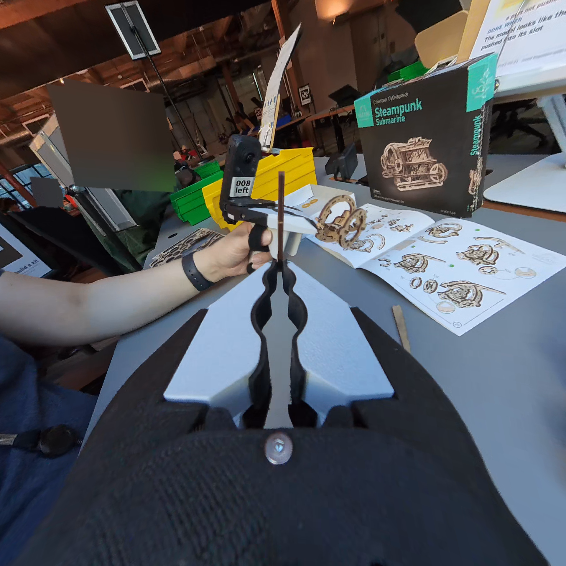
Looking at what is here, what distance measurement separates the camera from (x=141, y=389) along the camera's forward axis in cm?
6.6

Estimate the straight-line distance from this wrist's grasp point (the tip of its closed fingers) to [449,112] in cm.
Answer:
29.1

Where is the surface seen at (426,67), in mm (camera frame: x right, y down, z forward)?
(1016, -1526, 1683)

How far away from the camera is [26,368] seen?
29.3cm

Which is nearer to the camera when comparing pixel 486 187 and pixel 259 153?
pixel 259 153

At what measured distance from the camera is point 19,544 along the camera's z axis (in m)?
0.198

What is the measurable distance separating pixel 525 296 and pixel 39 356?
0.674 m

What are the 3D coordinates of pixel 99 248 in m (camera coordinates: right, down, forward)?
(-0.917, -0.175, 1.188)

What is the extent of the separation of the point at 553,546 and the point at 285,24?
20.284 feet

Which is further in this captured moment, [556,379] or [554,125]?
[554,125]

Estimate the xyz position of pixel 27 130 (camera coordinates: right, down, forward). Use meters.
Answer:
(-5.298, -3.158, 4.925)

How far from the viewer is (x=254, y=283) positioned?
0.362 ft

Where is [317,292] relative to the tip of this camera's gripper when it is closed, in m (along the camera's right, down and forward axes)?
(0.017, 0.017, -0.049)

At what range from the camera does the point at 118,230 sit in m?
0.792

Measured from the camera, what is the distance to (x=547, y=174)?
1.098ft

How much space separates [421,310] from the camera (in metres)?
0.241

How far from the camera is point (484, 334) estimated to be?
20.1cm

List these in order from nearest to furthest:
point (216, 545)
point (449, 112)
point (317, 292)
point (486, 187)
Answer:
point (216, 545), point (317, 292), point (449, 112), point (486, 187)

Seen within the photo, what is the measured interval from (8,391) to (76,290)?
16.0 centimetres

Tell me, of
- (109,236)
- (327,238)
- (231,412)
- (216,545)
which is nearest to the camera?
(216,545)

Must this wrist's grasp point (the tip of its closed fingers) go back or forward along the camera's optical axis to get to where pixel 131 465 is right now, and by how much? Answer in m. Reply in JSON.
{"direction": "back", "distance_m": 0.105}

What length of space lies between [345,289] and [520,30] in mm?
322

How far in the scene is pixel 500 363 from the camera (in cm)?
18.0

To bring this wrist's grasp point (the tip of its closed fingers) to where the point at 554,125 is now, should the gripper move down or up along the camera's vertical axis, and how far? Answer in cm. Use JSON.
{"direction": "up", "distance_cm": 18.0}

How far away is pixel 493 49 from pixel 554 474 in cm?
40.1

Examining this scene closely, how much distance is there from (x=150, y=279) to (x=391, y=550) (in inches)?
16.39

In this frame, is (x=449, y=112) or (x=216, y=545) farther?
(x=449, y=112)
